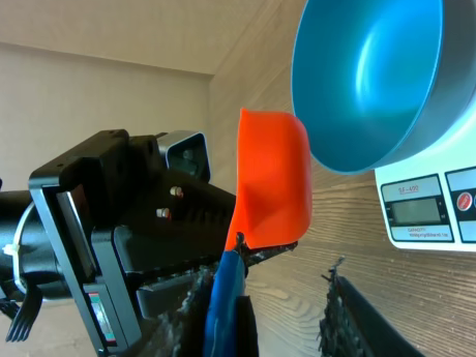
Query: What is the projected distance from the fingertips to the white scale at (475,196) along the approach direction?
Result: Around 5.6 in to go.
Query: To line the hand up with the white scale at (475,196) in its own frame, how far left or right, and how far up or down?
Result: In the gripper frame, pointing the fingers straight at the white scale at (475,196) calls for a shift of 5.6 in to the right and 1.9 in down.
